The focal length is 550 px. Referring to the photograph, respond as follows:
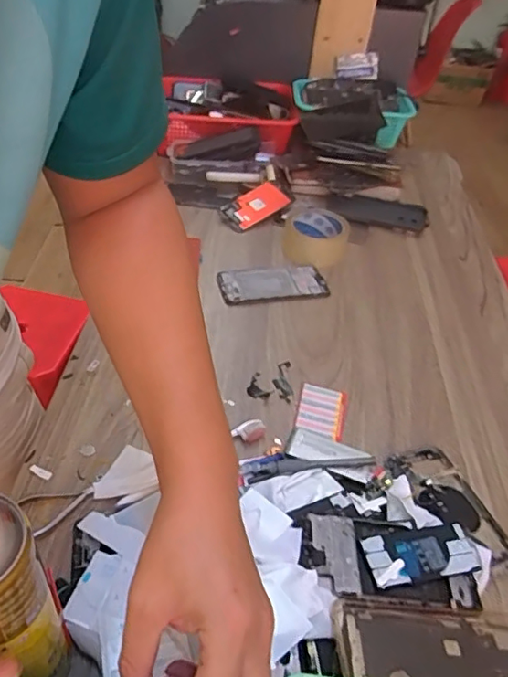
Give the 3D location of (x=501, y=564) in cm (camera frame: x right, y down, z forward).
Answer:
(22.2, 20.7, 53.5)

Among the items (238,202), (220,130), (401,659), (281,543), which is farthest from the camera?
(220,130)

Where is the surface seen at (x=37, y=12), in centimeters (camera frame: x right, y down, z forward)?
(-9.3, -14.0, 22.8)

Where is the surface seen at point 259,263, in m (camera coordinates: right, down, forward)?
(0.004, -0.117, 0.869)

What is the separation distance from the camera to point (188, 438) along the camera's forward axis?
0.359 metres

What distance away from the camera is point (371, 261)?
35.53 inches

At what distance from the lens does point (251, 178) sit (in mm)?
1029

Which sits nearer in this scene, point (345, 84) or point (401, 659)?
point (401, 659)

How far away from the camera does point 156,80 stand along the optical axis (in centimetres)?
34.3

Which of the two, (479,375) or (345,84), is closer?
(479,375)

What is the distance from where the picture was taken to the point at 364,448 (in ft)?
2.036

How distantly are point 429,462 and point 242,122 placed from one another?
74.0 centimetres

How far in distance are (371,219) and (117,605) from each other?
76.9 cm

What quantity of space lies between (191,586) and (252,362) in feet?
1.356

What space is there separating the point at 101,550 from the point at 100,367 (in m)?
0.244

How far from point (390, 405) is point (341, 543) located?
220mm

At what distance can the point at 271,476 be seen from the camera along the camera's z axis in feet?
1.859

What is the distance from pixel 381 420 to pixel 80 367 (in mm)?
362

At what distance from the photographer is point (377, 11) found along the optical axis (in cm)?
115.7

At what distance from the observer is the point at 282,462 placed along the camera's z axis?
1.905 ft

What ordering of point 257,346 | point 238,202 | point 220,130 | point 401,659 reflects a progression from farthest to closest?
point 220,130, point 238,202, point 257,346, point 401,659

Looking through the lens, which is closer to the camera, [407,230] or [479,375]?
[479,375]

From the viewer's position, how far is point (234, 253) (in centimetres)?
88.2
